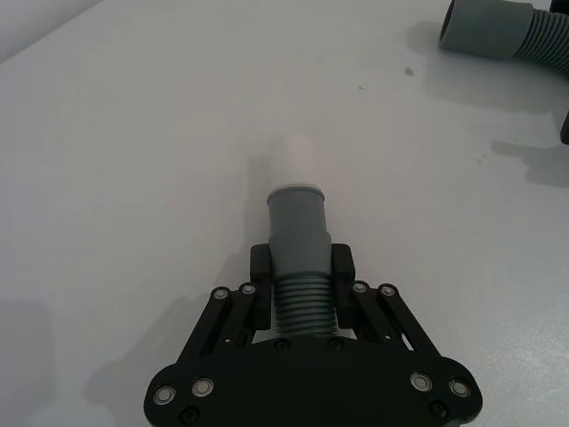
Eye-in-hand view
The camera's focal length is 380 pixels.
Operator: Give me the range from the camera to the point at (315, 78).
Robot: 8.0 inches
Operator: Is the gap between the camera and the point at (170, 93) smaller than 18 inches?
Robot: Yes
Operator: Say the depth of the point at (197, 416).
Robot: 3.5 inches
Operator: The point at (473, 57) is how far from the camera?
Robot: 9.0 inches
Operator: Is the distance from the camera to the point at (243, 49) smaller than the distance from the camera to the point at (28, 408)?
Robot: No
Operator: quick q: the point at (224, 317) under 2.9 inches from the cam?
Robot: No
